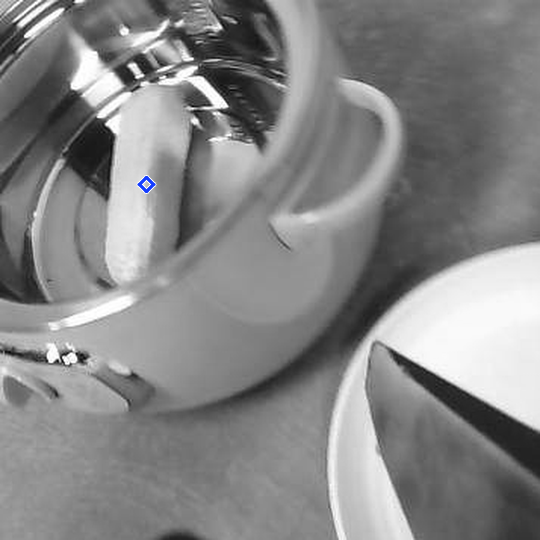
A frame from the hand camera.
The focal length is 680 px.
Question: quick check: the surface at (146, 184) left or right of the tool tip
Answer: left

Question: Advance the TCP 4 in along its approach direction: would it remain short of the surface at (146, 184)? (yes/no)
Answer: yes

